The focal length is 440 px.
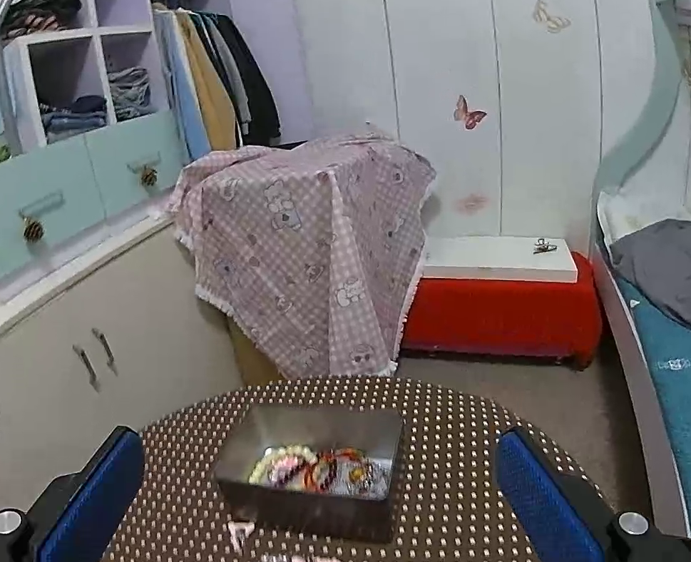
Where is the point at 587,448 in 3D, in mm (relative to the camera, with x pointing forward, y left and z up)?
(1126, -747, -494)

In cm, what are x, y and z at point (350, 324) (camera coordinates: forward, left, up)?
(107.9, -1.2, -10.7)

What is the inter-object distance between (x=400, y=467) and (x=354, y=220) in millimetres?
790

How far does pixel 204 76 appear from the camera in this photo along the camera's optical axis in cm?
124.7

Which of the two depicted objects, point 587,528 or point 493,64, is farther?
point 493,64

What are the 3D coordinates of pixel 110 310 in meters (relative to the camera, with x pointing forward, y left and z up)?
(0.929, 0.550, -0.063)

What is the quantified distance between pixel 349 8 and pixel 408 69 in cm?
33.1

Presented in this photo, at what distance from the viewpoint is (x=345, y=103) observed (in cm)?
163.1

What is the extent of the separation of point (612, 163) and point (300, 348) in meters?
1.30

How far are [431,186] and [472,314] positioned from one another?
0.49 metres

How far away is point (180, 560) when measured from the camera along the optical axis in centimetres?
30.2

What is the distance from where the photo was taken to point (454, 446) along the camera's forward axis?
39.5 centimetres

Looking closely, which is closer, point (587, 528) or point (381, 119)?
point (587, 528)

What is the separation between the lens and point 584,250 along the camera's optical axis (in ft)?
5.21

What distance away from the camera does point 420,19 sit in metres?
1.40

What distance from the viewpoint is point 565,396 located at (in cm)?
134.4

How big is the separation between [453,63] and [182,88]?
94.6cm

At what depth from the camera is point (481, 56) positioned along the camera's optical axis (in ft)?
4.60

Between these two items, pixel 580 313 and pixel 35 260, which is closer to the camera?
pixel 35 260

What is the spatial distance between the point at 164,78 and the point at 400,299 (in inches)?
40.98

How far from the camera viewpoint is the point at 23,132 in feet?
2.60

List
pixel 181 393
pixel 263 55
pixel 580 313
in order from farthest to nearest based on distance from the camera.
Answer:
pixel 263 55 → pixel 580 313 → pixel 181 393

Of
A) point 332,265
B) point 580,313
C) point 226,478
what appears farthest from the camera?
point 580,313
